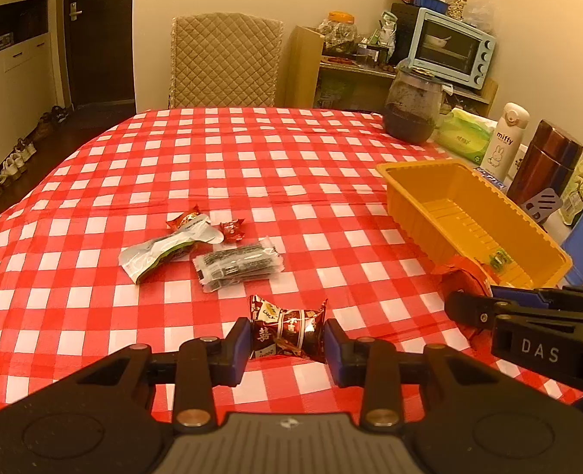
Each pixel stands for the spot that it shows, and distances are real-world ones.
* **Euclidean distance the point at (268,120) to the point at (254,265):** 433 millimeters.
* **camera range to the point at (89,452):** 41 millimeters.
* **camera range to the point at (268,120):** 654 millimeters.
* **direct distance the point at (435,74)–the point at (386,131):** 797 millimeters.
